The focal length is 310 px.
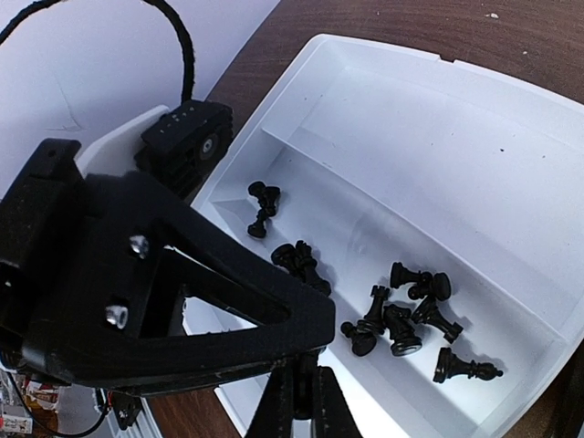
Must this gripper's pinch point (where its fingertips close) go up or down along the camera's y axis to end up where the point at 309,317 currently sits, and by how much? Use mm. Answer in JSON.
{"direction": "up", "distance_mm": 25}

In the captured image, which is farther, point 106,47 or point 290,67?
point 106,47

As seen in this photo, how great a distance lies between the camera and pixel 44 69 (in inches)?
12.23

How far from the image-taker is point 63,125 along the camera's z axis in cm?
36.7

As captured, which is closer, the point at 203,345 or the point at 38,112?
the point at 203,345

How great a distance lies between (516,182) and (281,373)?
16.4 cm

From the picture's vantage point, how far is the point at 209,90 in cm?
45.3

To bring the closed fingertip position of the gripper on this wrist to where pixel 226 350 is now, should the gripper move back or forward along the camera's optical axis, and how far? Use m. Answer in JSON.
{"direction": "back", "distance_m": 0.018}

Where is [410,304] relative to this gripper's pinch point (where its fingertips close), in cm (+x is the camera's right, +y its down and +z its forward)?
(6.5, -0.3, 7.6)

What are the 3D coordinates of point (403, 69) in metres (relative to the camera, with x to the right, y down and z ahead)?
(0.082, -0.112, 0.209)

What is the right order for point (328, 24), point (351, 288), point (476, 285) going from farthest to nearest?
point (328, 24), point (351, 288), point (476, 285)

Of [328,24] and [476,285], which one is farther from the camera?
[328,24]

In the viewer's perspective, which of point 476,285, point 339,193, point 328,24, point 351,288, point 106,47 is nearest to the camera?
point 476,285

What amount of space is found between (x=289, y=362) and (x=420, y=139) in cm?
17.4

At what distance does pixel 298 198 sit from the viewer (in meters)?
0.251

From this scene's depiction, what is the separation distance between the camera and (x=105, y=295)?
67 millimetres

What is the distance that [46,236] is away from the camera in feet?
0.215

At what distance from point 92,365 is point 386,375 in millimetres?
157

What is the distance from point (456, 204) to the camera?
0.561ft

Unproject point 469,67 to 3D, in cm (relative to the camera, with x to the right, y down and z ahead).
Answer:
(10.4, -8.9, 15.2)

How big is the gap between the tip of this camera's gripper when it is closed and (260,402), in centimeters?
2.5

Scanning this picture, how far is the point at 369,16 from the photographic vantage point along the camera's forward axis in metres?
0.283

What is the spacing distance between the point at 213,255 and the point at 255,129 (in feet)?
0.635

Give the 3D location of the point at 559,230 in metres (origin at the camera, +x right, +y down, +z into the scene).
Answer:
(0.144, 0.008, 0.127)

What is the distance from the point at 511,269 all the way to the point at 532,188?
0.163 ft

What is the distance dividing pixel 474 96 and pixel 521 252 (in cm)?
10.6

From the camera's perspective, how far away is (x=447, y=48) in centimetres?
21.2
